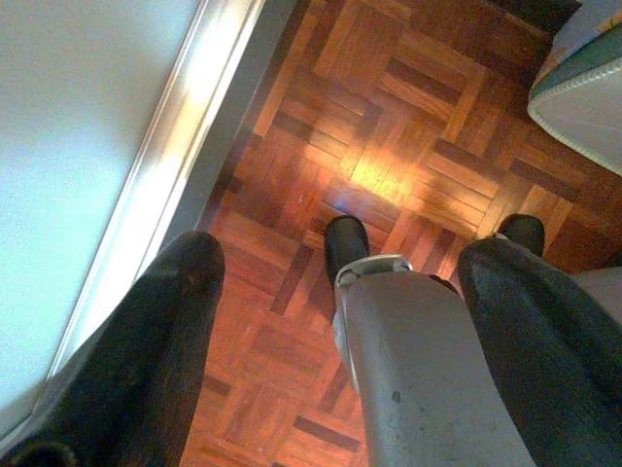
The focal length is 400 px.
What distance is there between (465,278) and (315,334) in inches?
22.10

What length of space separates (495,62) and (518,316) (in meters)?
0.62

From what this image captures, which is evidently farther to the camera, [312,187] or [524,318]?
[312,187]

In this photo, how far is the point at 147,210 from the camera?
45.3 cm

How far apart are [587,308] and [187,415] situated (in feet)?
0.25

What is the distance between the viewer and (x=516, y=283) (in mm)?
77

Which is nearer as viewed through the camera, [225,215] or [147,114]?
[147,114]

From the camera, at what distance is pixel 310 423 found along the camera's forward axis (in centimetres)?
66.2

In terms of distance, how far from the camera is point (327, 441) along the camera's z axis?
2.187 ft

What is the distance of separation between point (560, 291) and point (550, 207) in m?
0.64

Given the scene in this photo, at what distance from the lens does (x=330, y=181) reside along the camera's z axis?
0.61 meters

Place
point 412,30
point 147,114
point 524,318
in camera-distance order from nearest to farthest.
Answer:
point 524,318, point 147,114, point 412,30

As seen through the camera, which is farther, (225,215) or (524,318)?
(225,215)

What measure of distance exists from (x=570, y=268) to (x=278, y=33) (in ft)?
1.86

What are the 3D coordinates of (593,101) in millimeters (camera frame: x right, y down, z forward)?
(301, -141, 424)

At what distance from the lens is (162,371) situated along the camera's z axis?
2.46 inches

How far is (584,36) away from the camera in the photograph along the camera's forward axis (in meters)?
0.43

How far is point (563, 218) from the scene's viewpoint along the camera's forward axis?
61.9 cm

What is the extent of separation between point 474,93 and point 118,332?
636 mm

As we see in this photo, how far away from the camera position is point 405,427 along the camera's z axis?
121 millimetres

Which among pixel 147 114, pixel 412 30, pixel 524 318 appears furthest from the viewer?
pixel 412 30

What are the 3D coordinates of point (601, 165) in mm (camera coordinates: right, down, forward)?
(445, -104, 610)

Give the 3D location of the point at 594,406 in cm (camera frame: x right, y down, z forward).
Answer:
(4.3, 2.6, 6.0)
